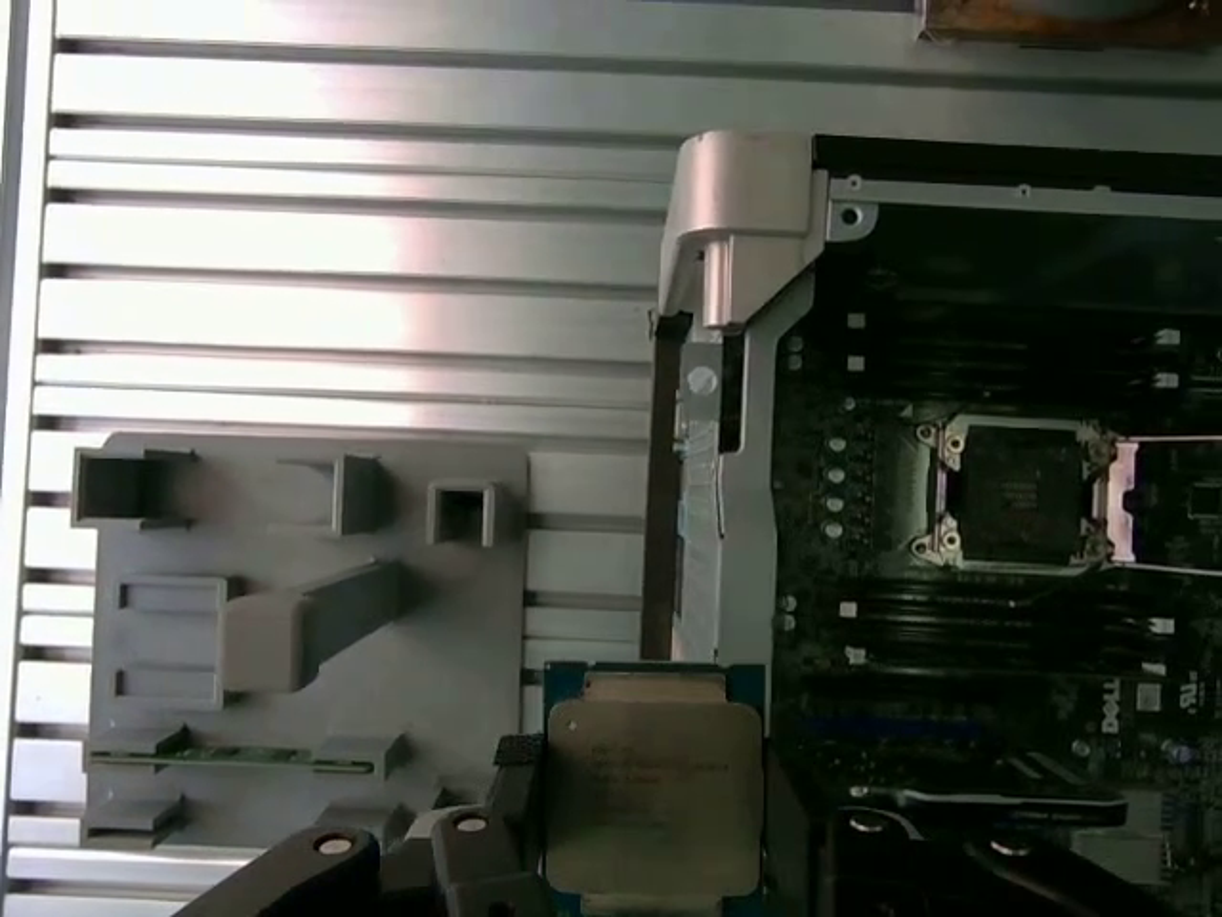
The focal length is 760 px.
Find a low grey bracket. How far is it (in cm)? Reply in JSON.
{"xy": [117, 488], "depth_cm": 36.8}
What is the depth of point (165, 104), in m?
0.397
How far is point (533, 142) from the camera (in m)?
0.394
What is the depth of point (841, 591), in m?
0.364
